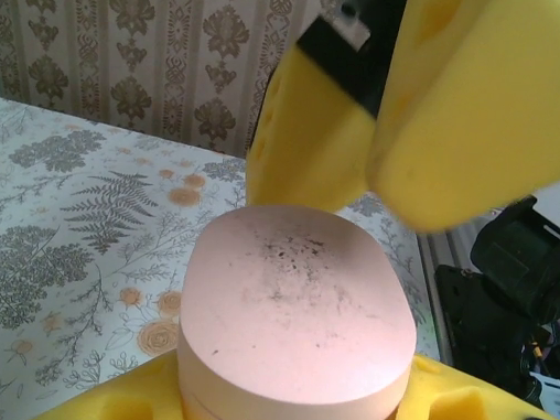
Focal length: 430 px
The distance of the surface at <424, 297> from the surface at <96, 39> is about 0.60 metres.
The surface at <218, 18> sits 0.61 metres from the camera.
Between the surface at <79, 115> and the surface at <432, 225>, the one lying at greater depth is the surface at <79, 115>.
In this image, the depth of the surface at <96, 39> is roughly 0.65 metres.
